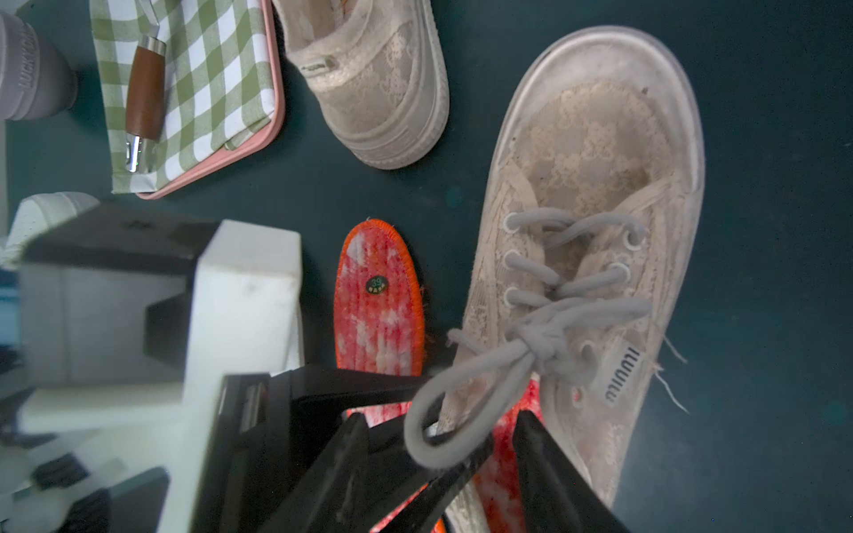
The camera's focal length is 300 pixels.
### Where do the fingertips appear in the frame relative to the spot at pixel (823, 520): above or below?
Above

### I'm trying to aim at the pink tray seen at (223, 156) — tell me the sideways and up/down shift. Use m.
Left: 0.190 meters; up: 0.047 meters

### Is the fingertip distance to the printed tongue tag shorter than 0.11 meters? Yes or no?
Yes

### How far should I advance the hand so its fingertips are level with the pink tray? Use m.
0.218 meters

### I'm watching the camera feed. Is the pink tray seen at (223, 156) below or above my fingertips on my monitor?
Above

